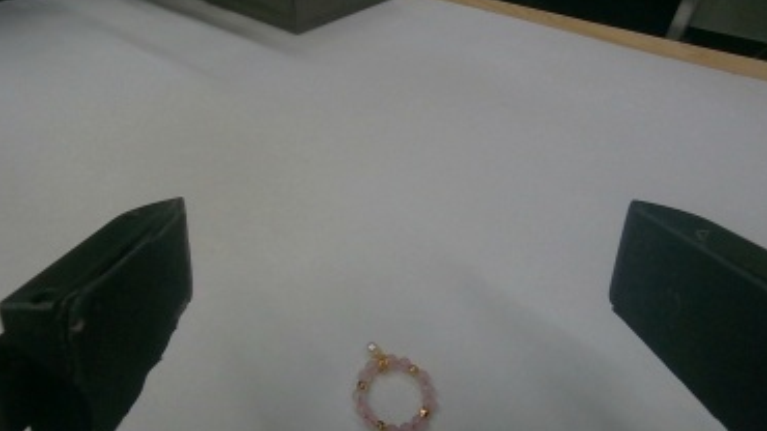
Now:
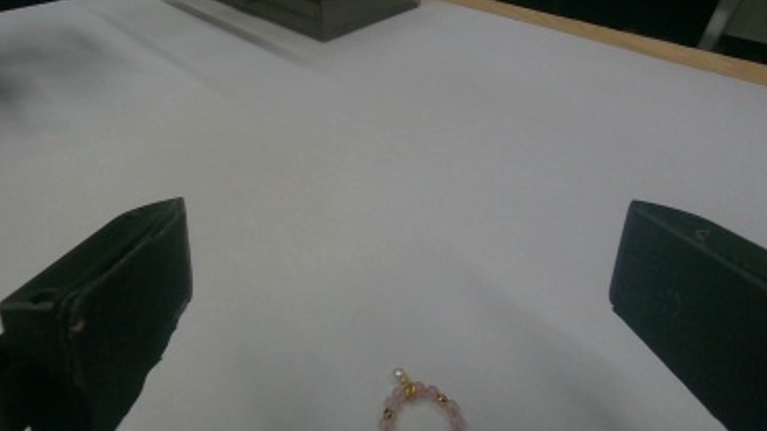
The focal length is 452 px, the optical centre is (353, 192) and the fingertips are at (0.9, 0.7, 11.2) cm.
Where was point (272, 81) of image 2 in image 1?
[247, 73]
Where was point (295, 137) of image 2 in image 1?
[271, 128]
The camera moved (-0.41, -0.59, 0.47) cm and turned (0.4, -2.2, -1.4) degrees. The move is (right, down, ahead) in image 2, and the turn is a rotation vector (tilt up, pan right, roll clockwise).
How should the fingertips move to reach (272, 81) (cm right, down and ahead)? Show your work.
Same point in image 1: (247, 73)
Lens distortion: small
With the camera's turn undone = (247, 73) rotated by (-0.4, 2.2, 1.4) degrees = (268, 75)
Shift in y = 75 - 81 = -6 px, too small to triangulate
Depth by eye: about 33.1 cm
Right of the camera = (x - centre x) * depth / focal length = (272 - 353) * 33.1 / 452 = -5.9 cm
Down from the camera = (y - centre y) * depth / focal length = (81 - 192) * 33.1 / 452 = -8.1 cm
From the fingertips = (right, down, depth) - fingertips = (-5.9, -8.1, 33.1) - (0.9, 0.7, 11.2) = (-6.8, -8.8, 21.9) cm
Would closing now pinch that exact spot? no
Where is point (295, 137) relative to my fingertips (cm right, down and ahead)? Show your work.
Same point in image 1: (271, 128)
Lens distortion: small
With the camera's turn undone = (271, 128) rotated by (-0.4, 2.2, 1.4) degrees = (290, 130)
Shift in y = 130 - 137 = -7 px, too small to triangulate
Depth by eye: about 27.2 cm
Right of the camera = (x - centre x) * depth / focal length = (295 - 353) * 27.2 / 452 = -3.5 cm
Down from the camera = (y - centre y) * depth / focal length = (137 - 192) * 27.2 / 452 = -3.3 cm
From the fingertips = (right, down, depth) - fingertips = (-3.5, -3.3, 27.2) - (0.9, 0.7, 11.2) = (-4.4, -4.0, 16.0) cm
Would closing now pinch that exact spot? no
